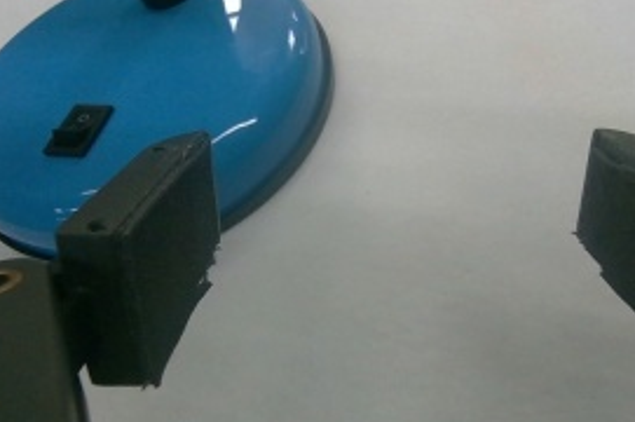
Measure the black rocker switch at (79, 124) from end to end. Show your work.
Real size ≈ 1.9 cm
Edges: (61, 155), (92, 105)
Apparent size = √((92 − 61)² + (155 − 105)²) = 59 px
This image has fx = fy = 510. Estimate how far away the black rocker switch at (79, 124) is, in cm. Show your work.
Depth = focal length × real size / apparent size = 510 × 1.9 / 59 = 16.4 cm
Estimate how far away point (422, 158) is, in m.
0.168
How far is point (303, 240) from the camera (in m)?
0.156
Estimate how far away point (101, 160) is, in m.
0.156
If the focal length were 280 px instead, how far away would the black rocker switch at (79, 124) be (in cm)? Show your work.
Depth = focal length × real size / apparent size = 280 × 1.9 / 59 = 9.0 cm
